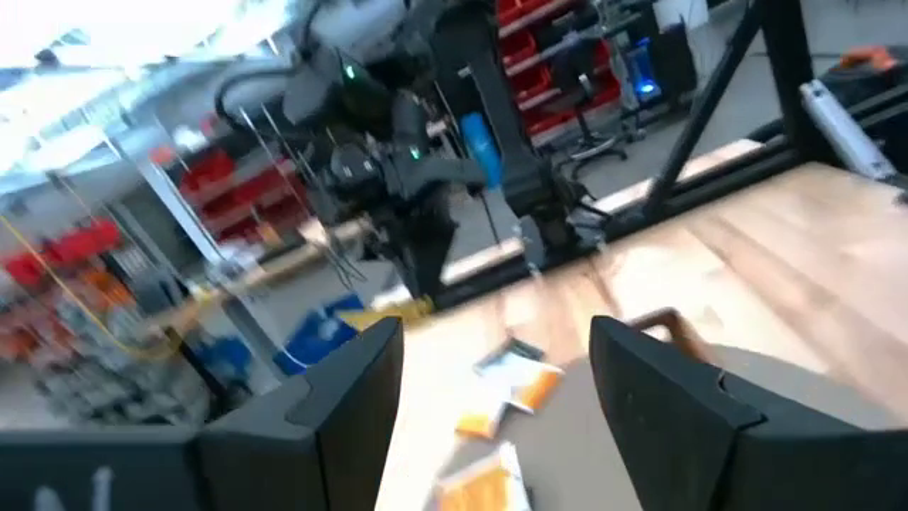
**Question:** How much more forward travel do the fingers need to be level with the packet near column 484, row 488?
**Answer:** 20.6 cm more.

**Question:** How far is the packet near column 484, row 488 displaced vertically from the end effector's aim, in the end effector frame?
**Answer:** Roughly 26.4 cm down.

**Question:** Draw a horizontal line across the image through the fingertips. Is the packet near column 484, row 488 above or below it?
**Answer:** In the image, the packet near column 484, row 488 is below the fingertips.

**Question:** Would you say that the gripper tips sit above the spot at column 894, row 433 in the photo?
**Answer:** Yes.

